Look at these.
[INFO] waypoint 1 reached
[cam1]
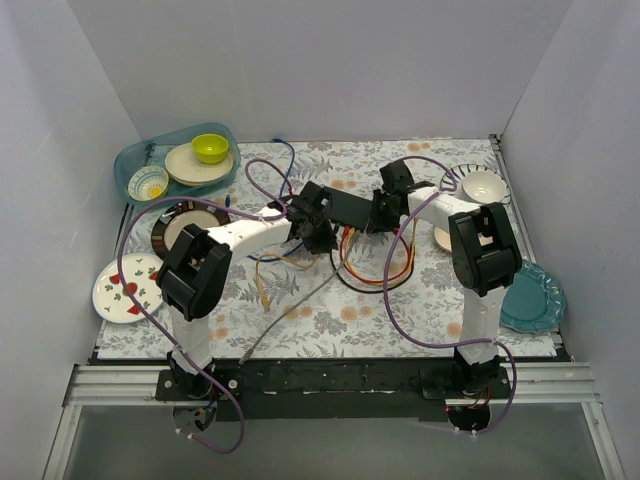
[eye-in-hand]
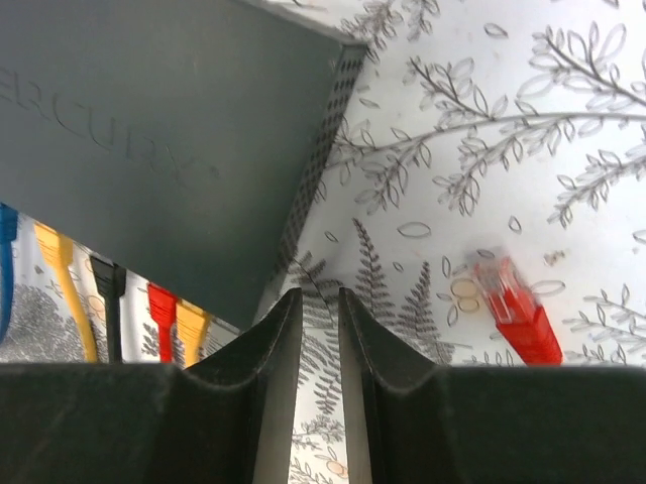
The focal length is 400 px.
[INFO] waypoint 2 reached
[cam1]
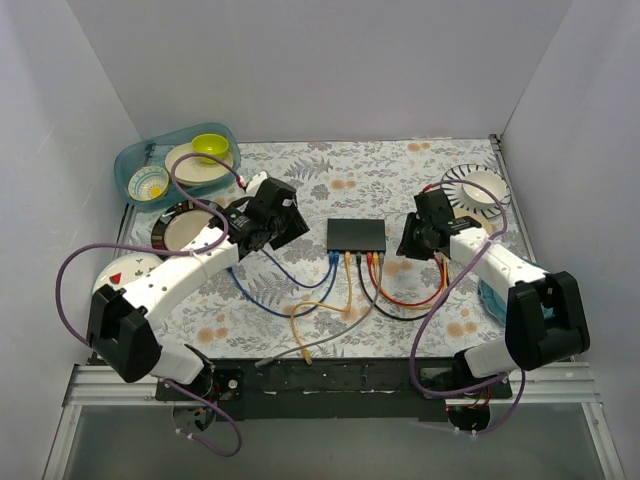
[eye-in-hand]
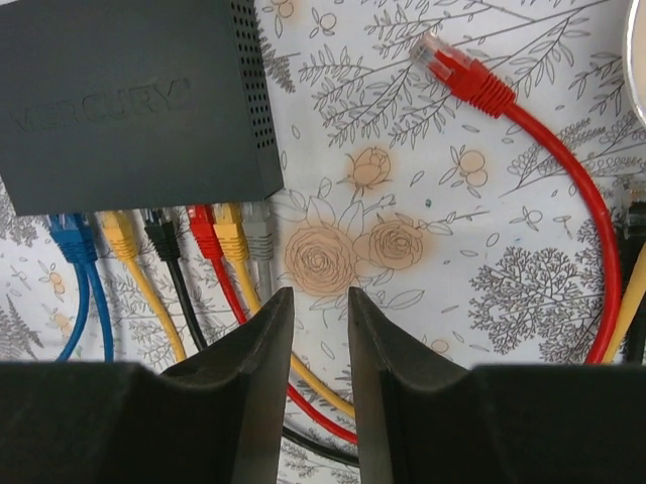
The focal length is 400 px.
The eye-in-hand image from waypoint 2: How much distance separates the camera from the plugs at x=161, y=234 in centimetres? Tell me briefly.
Somewhere near 21.2 centimeters.
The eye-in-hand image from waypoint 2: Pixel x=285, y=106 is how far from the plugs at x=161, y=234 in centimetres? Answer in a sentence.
That's roughly 9.5 centimeters.
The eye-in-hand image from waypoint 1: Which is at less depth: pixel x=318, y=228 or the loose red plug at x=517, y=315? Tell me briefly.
The loose red plug at x=517, y=315.
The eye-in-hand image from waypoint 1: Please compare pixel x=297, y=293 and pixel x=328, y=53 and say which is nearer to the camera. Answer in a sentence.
It looks like pixel x=328, y=53 is nearer.
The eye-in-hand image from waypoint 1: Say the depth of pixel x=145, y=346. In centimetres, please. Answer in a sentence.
It's 20.6 centimeters away.
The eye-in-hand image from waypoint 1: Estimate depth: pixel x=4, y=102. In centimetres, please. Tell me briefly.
12.6 centimeters from the camera.
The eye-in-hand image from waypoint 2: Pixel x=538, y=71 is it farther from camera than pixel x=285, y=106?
No
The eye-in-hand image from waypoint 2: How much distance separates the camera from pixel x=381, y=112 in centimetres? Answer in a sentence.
It's about 17.4 centimeters away.
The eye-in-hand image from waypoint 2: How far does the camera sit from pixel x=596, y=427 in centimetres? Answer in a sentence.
It's 3.1 centimeters away.
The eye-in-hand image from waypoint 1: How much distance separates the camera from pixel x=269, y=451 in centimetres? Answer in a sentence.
That's 8.2 centimeters.
